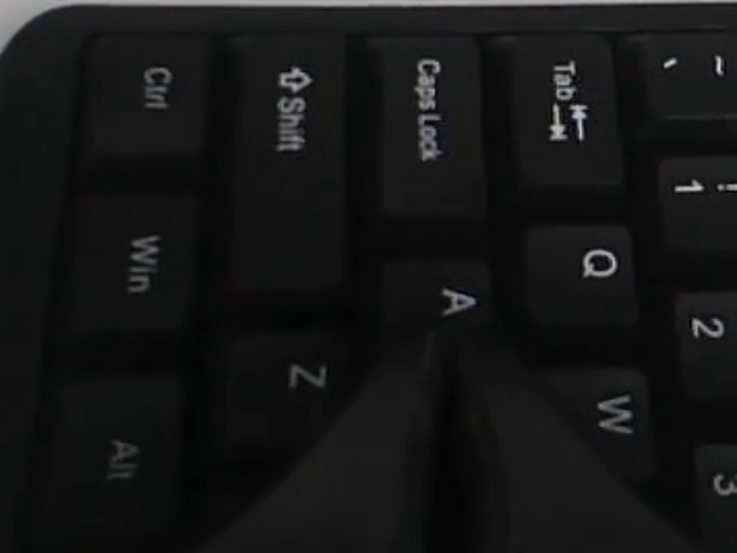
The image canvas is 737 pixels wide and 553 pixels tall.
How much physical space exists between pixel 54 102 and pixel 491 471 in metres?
0.089

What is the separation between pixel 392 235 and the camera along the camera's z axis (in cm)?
13.4

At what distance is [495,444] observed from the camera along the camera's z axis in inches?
3.50

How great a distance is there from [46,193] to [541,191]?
2.61 inches

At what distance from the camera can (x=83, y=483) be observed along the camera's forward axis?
0.415 feet

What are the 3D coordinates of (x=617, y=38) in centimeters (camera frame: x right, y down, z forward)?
(3.6, -3.4, 14.3)

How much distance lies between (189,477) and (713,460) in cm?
6.3

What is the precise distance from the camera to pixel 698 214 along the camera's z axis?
0.134 metres

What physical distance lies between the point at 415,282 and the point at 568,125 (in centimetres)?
3.1

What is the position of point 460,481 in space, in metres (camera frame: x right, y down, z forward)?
(0.009, 0.020, 0.101)

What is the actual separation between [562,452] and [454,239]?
0.167 ft

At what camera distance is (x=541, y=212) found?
0.136 meters

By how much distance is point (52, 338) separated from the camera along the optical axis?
0.134m

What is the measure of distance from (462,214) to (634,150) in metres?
0.026

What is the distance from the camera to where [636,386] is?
0.128 meters

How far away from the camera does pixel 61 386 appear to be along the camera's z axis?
13.1 cm

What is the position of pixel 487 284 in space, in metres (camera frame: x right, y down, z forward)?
(0.015, 0.001, 0.132)

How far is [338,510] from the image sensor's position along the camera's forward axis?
77mm
